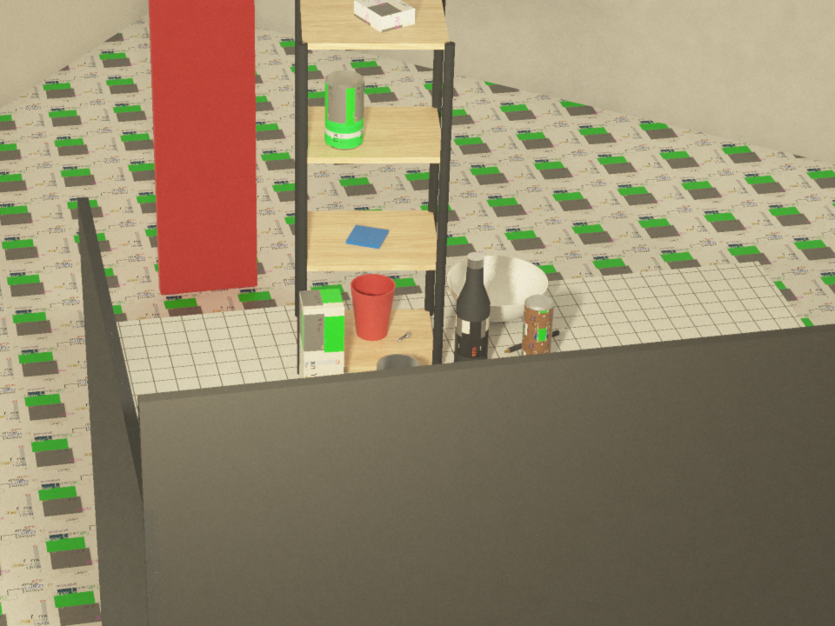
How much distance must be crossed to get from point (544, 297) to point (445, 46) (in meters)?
0.541

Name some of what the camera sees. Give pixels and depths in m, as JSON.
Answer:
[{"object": "tile", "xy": [367, 236], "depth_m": 3.875}, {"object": "bottle", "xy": [472, 314], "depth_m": 3.843}]

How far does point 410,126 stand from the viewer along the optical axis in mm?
3798

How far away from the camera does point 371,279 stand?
13.101ft

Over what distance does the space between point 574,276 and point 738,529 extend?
2746 millimetres

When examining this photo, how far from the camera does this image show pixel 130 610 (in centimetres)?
357.4

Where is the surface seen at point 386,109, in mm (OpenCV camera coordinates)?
(-54, -359, 3853)

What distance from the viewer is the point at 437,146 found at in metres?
3.735

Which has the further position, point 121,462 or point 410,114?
point 410,114

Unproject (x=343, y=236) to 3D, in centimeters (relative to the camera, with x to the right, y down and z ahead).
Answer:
(-13.2, -13.5, 388.4)

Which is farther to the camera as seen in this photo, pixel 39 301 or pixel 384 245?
pixel 39 301

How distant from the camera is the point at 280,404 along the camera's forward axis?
3.069 m

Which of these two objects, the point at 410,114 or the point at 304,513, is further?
the point at 410,114

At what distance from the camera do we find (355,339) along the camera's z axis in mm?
3988

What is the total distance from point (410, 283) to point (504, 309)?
6.685 ft

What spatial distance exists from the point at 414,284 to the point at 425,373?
293.6 cm

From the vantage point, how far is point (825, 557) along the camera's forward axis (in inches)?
136.21

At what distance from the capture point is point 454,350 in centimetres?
391.4
